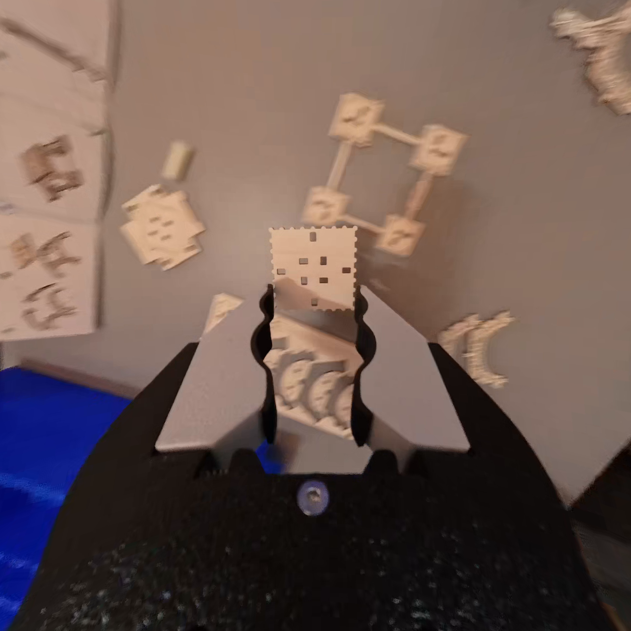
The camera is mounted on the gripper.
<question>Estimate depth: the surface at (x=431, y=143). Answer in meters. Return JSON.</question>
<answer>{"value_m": 0.177}</answer>
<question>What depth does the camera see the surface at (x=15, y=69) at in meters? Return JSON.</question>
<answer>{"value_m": 0.154}</answer>
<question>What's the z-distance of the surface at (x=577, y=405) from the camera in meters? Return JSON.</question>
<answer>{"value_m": 0.229}</answer>
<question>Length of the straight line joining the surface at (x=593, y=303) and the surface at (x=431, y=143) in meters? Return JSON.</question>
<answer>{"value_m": 0.174}</answer>
